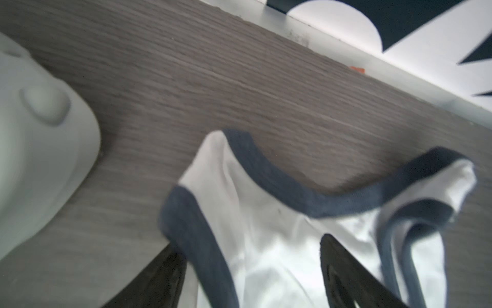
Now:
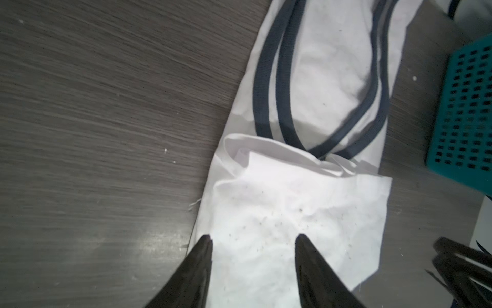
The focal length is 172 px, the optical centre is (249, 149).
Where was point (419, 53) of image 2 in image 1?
out of view
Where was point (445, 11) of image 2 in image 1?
out of view
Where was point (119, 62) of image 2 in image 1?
out of view
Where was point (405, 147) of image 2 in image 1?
out of view
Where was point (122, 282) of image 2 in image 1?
out of view
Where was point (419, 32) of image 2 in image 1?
out of view
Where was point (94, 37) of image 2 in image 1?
out of view
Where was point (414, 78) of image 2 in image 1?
out of view
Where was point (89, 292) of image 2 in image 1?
out of view
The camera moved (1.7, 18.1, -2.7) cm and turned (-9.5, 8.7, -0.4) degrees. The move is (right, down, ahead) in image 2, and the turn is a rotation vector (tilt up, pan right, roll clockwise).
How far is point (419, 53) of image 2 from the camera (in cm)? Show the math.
Match in image 1: out of view, so can't triangulate
Depth ~ 26.6 cm
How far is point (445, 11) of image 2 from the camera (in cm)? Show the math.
Match in image 1: out of view, so can't triangulate
Depth ~ 27.8 cm
